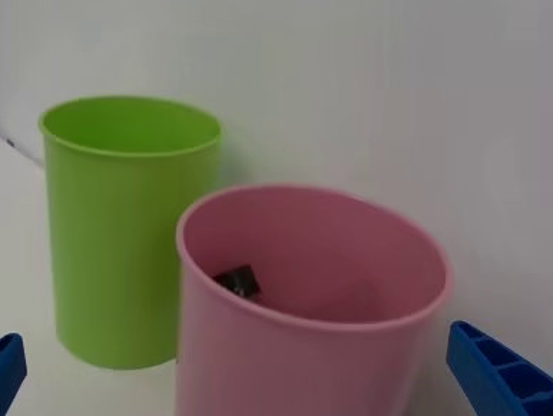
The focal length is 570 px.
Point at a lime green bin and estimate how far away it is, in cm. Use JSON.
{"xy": [116, 188], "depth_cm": 44.9}
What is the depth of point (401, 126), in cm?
43.9
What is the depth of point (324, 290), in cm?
42.2
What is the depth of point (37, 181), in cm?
85.4
